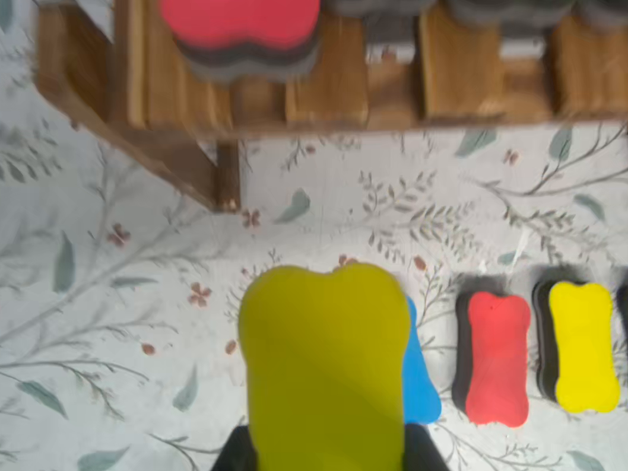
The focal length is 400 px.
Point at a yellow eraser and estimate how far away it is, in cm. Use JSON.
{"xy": [579, 302], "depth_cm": 23.6}
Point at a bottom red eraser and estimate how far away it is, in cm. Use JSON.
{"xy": [488, 391], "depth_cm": 22.5}
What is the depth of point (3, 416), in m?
0.233
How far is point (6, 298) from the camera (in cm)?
24.2
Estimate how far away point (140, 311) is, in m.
0.244
